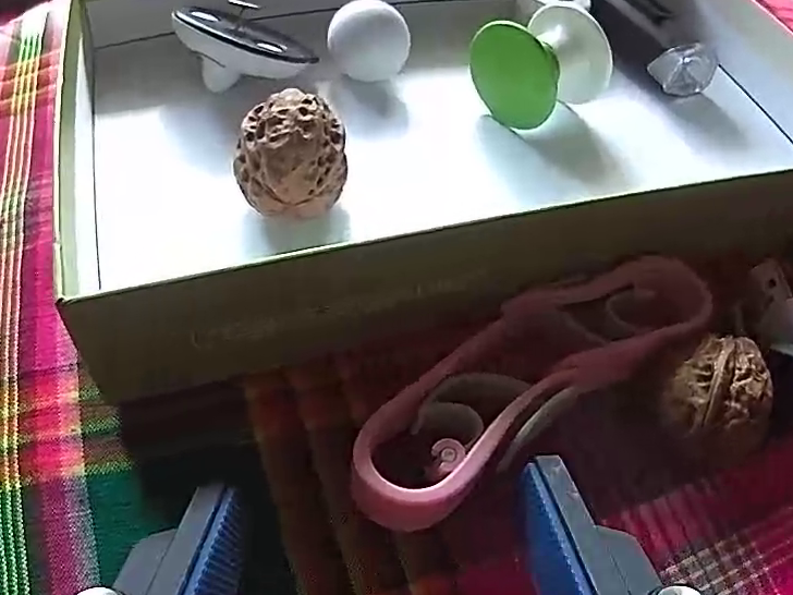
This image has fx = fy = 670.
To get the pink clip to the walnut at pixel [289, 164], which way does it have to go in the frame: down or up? Up
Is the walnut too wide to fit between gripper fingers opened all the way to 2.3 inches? No
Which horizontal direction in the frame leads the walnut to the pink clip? Right
